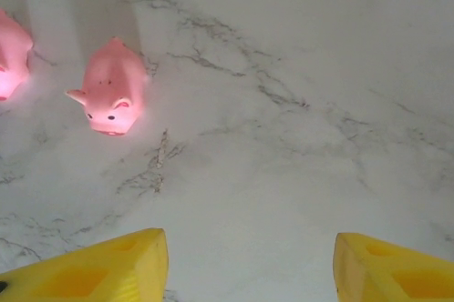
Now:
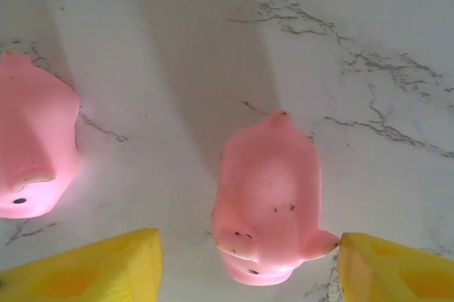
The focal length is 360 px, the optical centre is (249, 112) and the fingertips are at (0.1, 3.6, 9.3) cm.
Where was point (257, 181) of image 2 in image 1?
[96, 68]
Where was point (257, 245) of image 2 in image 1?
[87, 97]
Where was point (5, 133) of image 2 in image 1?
out of view
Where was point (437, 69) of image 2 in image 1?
[232, 27]
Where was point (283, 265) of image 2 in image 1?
[99, 111]
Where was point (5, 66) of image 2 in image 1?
out of view
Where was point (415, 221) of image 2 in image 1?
[213, 112]
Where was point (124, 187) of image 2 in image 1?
[50, 90]
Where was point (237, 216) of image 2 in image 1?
[84, 85]
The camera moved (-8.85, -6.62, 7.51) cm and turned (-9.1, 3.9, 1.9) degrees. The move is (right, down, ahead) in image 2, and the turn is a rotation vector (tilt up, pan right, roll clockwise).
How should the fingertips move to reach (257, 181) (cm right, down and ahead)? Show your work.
Same point in image 1: (96, 68)
Lens distortion: small
Corrected for the turn = (96, 68) rotated by (9.1, -3.9, -1.9) degrees = (58, 12)
Parallax in x = 58 - 257 = -199 px
Pixels from centre = 58 - 249 = -191 px
Depth = (focal length * move right - pixels from centre * move ahead) / parallax = (360 * (-8.85) - (-191) * 7.51) / (-199) = (-3186 - (-1434.41)) / (-199) = -1751.59 / (-199) = 8.8 cm
Right of the camera = (x - centre x) * depth / focal length = (257 - 249) * 8.8 / 360 = 0.2 cm
Down from the camera = (y - centre y) * depth / focal length = (181 - 112) * 8.8 / 360 = 1.7 cm
From the fingertips = (right, down, depth) - fingertips = (0.2, 1.7, 8.8) - (0.1, 3.6, 9.3) = (0.1, -1.9, -0.5) cm
Between the fingers? no
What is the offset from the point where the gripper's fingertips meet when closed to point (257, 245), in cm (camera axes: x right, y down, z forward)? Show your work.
Same point in image 1: (87, 97)
Lens distortion: small
Corrected for the turn = (87, 97) rotated by (9.1, -3.9, -1.9) degrees = (52, 43)
Parallax in x = 52 - 257 = -205 px
Pixels from centre = 52 - 249 = -197 px
Depth = (focal length * move right - pixels from centre * move ahead) / parallax = (360 * (-8.85) - (-197) * 7.51) / (-205) = (-3186 - (-1479.47)) / (-205) = -1706.53 / (-205) = 8.3 cm
Right of the camera = (x - centre x) * depth / focal length = (257 - 249) * 8.3 / 360 = 0.2 cm
Down from the camera = (y - centre y) * depth / focal length = (245 - 112) * 8.3 / 360 = 3.1 cm
From the fingertips = (right, down, depth) - fingertips = (0.2, 3.1, 8.3) - (0.1, 3.6, 9.3) = (0.1, -0.5, -1.0) cm
Between the fingers? yes
